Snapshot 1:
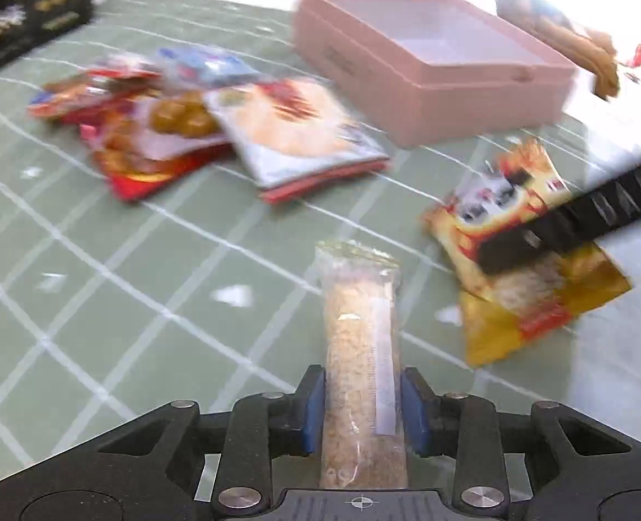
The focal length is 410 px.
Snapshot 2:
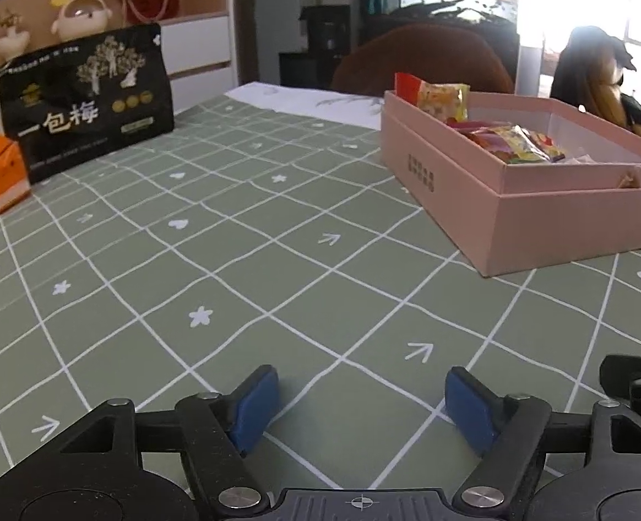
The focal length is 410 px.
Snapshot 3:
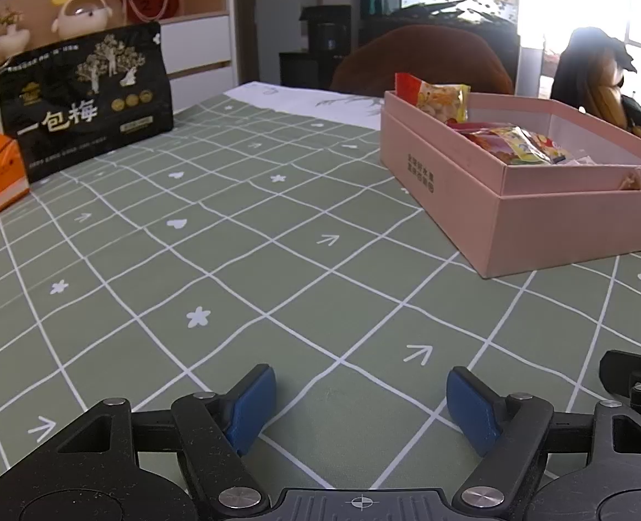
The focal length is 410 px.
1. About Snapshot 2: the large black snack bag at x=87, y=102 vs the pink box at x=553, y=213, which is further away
the large black snack bag
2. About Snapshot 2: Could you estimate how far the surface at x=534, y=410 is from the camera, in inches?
3.3 inches
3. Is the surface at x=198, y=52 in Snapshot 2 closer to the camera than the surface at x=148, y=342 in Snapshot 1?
no
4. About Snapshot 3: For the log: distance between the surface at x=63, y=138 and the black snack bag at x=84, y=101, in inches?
2.1 inches
